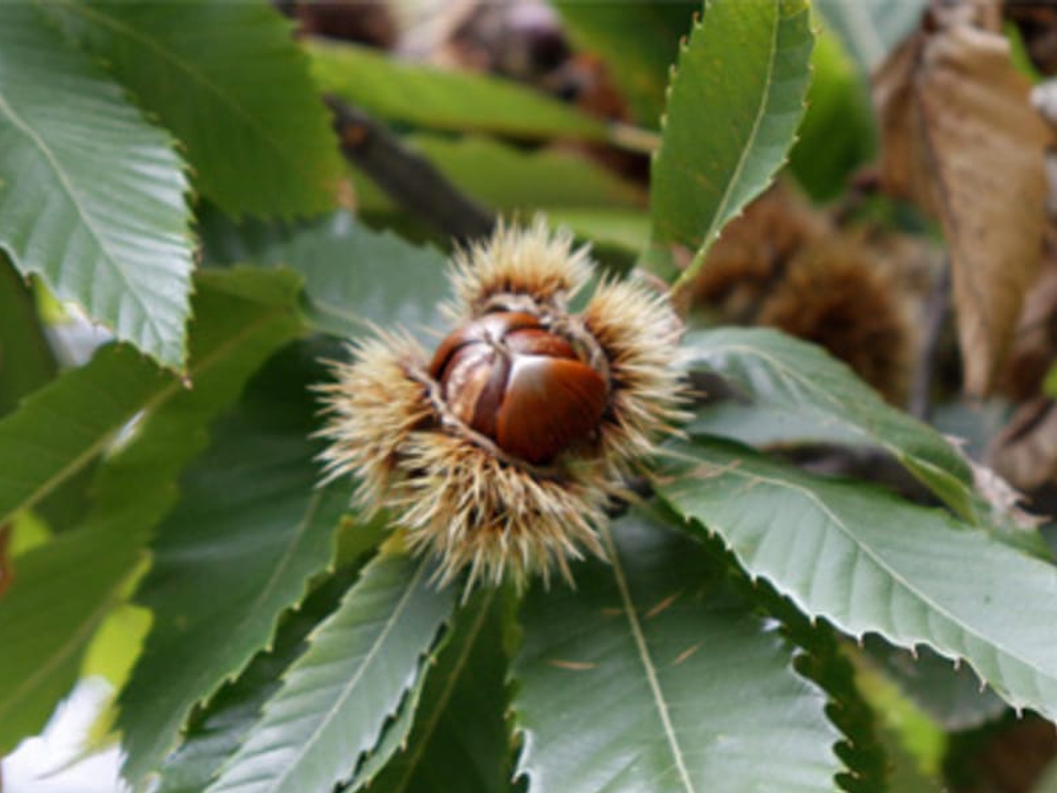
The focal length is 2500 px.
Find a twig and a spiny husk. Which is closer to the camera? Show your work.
Twig: at (407, 177), depth ≈ 59.2 cm
Spiny husk: at (471, 468), depth ≈ 44.8 cm
Comparison: 44.8 < 59.2
Answer: spiny husk
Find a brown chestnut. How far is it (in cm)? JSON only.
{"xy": [520, 385], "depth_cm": 44.9}
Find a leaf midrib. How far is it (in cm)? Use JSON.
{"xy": [883, 562], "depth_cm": 43.1}
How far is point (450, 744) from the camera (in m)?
0.47
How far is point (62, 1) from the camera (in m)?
0.51
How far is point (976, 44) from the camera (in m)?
0.53
